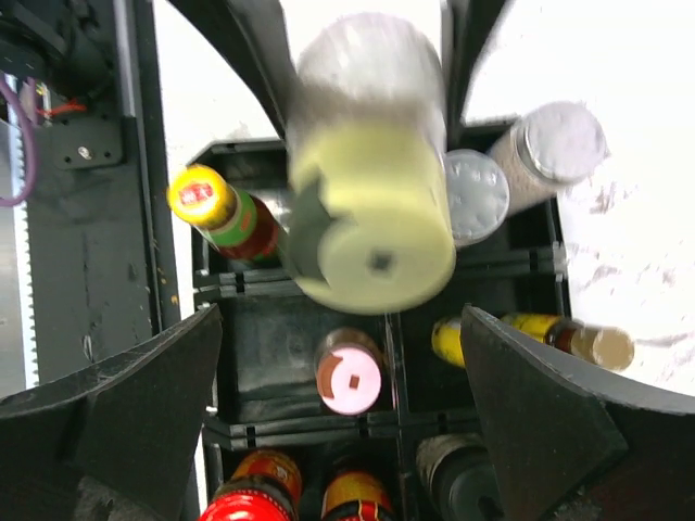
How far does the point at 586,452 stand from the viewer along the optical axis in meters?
0.07

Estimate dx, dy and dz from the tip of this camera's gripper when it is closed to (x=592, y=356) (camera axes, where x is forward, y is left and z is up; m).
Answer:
(0.119, -0.159, -0.040)

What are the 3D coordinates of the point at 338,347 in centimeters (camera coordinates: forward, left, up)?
(32.0, 0.6, -6.5)

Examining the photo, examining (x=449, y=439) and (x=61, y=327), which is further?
(x=61, y=327)

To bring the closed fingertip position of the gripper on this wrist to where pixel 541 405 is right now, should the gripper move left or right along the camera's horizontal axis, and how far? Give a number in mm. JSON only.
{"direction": "right", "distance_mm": 43}

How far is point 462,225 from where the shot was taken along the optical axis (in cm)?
27.0

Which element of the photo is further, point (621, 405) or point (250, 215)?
point (250, 215)

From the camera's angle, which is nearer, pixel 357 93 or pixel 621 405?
pixel 621 405

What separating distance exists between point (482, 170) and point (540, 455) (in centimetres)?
21.5

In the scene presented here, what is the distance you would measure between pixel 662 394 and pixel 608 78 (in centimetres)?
48.2

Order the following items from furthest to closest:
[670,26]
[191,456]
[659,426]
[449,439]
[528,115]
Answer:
[670,26]
[449,439]
[528,115]
[191,456]
[659,426]

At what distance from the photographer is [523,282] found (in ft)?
1.38

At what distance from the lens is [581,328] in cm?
28.9

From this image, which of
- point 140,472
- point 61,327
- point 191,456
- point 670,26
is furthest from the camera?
point 670,26

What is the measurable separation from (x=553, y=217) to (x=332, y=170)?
13.41 inches

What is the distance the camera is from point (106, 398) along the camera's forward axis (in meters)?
0.08

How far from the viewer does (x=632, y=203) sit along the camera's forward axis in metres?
0.43

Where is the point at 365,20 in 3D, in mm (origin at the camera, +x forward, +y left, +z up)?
(157, -7, 90)

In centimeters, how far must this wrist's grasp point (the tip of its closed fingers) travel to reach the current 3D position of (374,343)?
24.3

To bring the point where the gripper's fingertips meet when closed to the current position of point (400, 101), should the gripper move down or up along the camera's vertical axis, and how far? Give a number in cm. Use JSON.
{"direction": "up", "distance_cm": 7.0}

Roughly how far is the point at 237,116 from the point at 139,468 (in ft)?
1.33

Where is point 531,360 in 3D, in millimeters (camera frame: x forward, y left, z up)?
(96, -42, -23)

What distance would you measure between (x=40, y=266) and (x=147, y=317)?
12.0cm

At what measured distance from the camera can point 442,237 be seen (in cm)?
11.0

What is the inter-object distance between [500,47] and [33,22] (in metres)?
0.42

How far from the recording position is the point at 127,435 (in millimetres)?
87

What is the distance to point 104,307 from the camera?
16.46 inches
